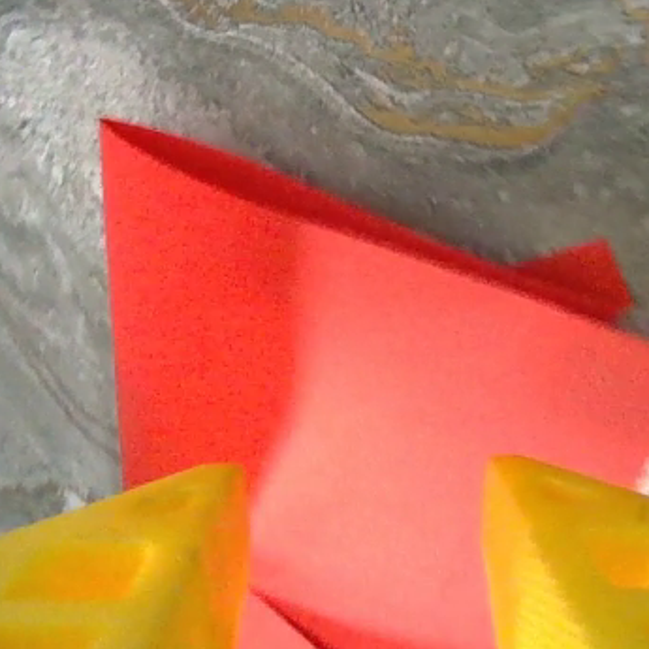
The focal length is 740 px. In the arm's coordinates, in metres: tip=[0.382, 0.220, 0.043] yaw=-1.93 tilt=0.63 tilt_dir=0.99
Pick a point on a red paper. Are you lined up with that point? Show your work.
Red paper: at (303, 339)
Going straight down, the gripper lands at: (458, 407)
Offset right in the image: about -0.026 m
Offset up in the image: about 0.005 m
Image right, in the arm's axes = (cos(yaw), sin(yaw)) = (cos(-1.93), sin(-1.93)) = (-0.352, -0.936)
Image up, in the arm's axes = (-sin(yaw), cos(yaw)) = (0.936, -0.352)
Move = offset right * image right + offset up * image up = -0.026 * (-0.352, -0.936) + 0.005 * (0.936, -0.352) = (0.014, 0.023) m
New position = tip + move = (0.382, 0.220) + (0.014, 0.023) = (0.396, 0.243) m
Distance to move = sqrt(0.014^2 + 0.023^2) = 0.027 m
Lined up (within 0.02 m)? 0.027 >= 0.02, so no
